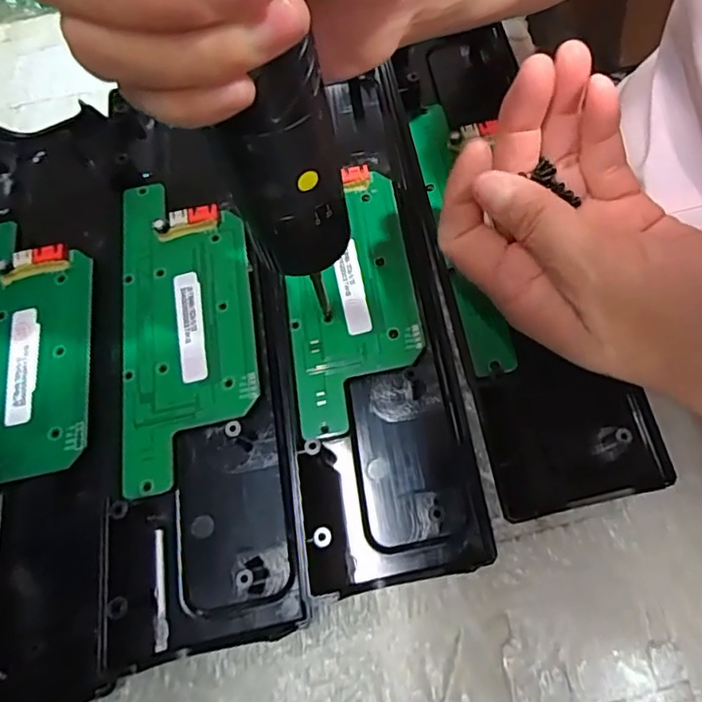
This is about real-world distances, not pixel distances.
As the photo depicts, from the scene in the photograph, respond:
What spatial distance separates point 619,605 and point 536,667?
3.6 cm

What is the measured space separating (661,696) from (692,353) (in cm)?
12.6

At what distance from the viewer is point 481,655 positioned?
0.725 ft

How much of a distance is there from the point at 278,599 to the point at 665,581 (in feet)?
0.459

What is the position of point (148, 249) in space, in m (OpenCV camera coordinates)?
(-0.090, -0.049, 0.268)

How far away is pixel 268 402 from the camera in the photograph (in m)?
0.252

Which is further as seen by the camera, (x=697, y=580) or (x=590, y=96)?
(x=697, y=580)

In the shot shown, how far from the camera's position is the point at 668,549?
0.718 ft

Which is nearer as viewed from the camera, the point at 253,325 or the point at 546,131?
the point at 546,131

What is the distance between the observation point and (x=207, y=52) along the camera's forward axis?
0.363 ft

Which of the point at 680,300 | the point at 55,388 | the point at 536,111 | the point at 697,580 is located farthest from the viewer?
the point at 55,388

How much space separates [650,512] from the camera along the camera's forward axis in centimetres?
22.4

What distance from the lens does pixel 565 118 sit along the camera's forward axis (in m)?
0.182

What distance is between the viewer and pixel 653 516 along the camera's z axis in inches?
8.78

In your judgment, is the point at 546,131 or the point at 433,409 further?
the point at 433,409

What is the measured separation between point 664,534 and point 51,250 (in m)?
0.278

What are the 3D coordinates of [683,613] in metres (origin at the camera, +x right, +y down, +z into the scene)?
(0.119, 0.090, 0.214)

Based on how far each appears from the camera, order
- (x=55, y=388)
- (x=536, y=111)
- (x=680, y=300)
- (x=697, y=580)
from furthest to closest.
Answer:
(x=55, y=388)
(x=697, y=580)
(x=536, y=111)
(x=680, y=300)

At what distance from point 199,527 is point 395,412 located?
0.282 ft

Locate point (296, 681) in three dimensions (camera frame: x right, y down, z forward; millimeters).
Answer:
(-17, 110, 226)

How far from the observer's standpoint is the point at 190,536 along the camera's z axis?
242 millimetres

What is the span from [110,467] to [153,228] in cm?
10.2

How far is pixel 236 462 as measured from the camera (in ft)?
0.813
